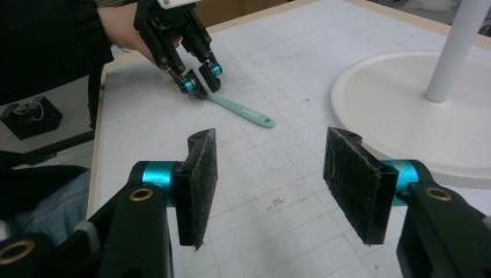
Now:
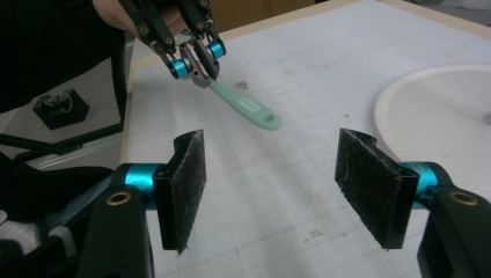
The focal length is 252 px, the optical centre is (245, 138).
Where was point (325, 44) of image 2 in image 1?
[290, 38]
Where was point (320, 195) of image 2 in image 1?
[282, 169]
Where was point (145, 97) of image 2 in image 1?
[117, 93]
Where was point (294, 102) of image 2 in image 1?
[261, 90]
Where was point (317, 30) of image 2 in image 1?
[283, 26]
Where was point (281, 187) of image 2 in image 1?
[247, 164]
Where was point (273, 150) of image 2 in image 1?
[240, 133]
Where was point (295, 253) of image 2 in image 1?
[259, 219]
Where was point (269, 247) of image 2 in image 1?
[235, 217]
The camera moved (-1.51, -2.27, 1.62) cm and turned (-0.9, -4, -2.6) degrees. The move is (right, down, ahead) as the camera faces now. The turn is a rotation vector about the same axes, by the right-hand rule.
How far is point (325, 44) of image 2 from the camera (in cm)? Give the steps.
In image 1: (290, 38)
Lens distortion: small
With the camera's turn undone = (290, 38) rotated by (0.9, 4, 2.6) degrees = (313, 34)
Shift in x = 313 - 325 = -12 px
Pixels from centre = 313 - 245 = 68 px
Depth = (focal length * move right - pixels from centre * move ahead) / shift = (252 * (-1.51) - 68 * 1.62) / (-12) = (-380.52 - 110.16) / (-12) = -490.68 / (-12) = 40.9 cm
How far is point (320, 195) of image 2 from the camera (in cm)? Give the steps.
In image 1: (282, 169)
Lens distortion: small
With the camera's turn undone = (282, 169) rotated by (0.9, 4, 2.6) degrees = (299, 167)
Shift in y = 167 - 195 = -28 px
Pixels from centre = 167 - 138 = 29 px
Depth = (focal length * move down - pixels from centre * move ahead) / shift = (252 * (-2.27) - 29 * 1.62) / (-28) = (-572.04 - 46.98) / (-28) = -619.02 / (-28) = 22.1 cm
